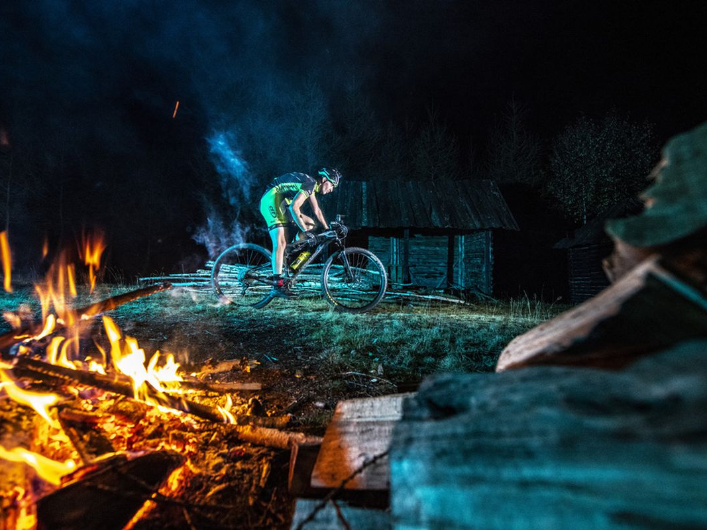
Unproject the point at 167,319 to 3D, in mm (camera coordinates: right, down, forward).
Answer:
(-3197, 932, 5231)

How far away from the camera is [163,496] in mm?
1339

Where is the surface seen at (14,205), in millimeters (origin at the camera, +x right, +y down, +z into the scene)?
(-22748, -4039, 19932)

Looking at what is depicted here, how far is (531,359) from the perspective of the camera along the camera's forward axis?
3.06 ft

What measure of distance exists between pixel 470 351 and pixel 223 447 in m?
2.91

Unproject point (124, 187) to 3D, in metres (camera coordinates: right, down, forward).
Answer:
(-18.83, -6.41, 24.91)

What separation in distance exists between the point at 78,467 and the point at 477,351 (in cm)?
360

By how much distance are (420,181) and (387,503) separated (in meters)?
16.2

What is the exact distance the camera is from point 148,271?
71.4ft

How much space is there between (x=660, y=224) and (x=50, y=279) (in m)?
18.5

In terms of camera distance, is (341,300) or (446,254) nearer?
(341,300)

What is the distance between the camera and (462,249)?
15043 mm

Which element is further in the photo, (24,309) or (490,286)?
(490,286)

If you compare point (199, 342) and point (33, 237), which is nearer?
point (199, 342)

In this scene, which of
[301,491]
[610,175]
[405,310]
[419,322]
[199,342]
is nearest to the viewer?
[301,491]

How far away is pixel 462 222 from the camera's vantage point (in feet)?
45.8

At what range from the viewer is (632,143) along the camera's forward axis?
68.0ft

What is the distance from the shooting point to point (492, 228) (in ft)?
45.0

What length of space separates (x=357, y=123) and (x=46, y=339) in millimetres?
25952

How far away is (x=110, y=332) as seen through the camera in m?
2.28

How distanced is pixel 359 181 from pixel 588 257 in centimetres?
1066

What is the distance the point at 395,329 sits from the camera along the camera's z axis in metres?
4.86

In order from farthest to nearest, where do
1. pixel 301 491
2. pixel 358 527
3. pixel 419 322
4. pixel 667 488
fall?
pixel 419 322 > pixel 301 491 > pixel 358 527 > pixel 667 488
